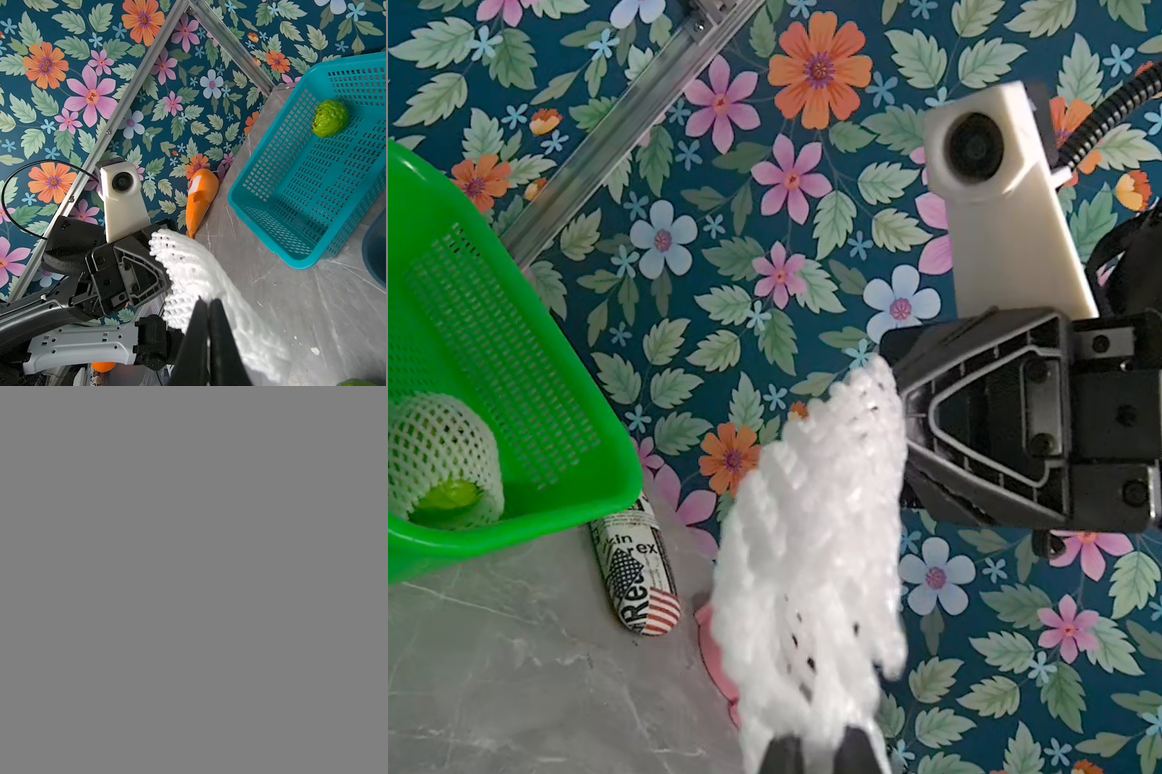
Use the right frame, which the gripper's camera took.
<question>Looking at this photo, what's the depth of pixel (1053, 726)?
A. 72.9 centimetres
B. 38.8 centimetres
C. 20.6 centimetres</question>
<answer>A</answer>
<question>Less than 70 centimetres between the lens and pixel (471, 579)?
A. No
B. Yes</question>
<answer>B</answer>
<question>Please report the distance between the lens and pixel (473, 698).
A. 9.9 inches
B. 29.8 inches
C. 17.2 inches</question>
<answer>C</answer>
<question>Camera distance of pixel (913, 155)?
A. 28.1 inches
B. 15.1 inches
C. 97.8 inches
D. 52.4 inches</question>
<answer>A</answer>
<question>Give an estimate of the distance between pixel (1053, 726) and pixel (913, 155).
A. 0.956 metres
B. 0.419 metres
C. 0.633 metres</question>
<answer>C</answer>
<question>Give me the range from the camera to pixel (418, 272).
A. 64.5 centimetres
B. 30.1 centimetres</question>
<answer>A</answer>
